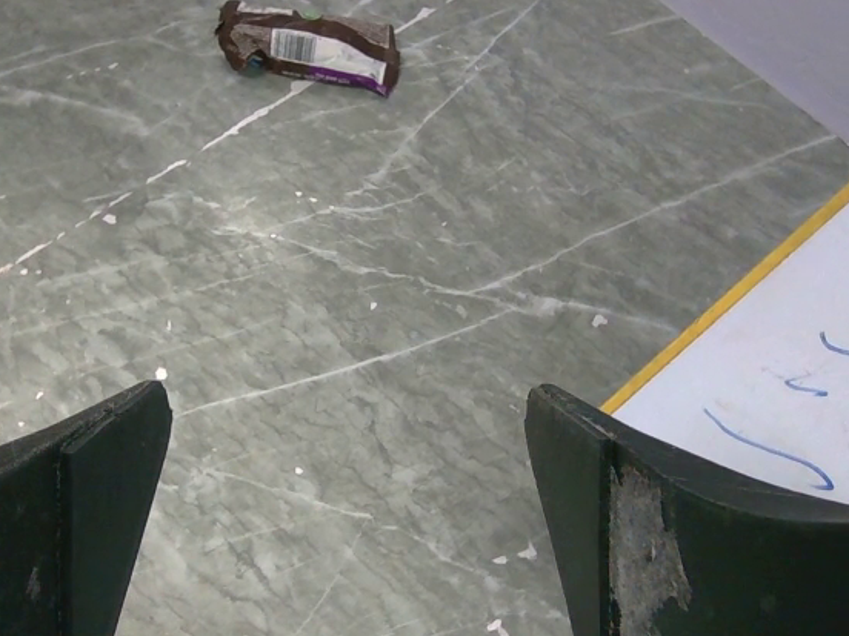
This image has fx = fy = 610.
Measured along its longest side, the dark purple-brown snack packet is about 131 mm.
A grasp on the dark purple-brown snack packet requires a jaw opening of about 41 mm.
